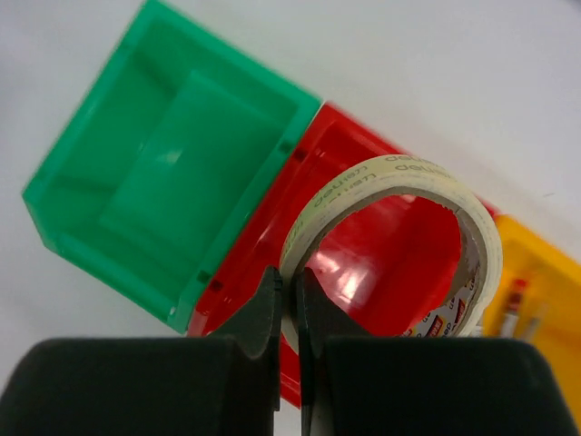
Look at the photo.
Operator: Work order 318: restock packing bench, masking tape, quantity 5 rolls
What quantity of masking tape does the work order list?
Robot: The work order lists 5 rolls of masking tape.
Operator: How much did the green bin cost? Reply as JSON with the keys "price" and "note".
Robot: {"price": null, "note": "The price can't be told from the photo."}
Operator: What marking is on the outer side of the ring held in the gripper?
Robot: Repeated printed lettering
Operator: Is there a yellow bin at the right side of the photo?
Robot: Yes, part of a yellow bin is visible at the right side.
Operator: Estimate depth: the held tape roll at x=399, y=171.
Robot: about 4.4in
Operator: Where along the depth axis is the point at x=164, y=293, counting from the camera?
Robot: about 9.5in
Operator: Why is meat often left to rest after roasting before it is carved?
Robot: Resting helps the meat keep more of its juices when it is cut.
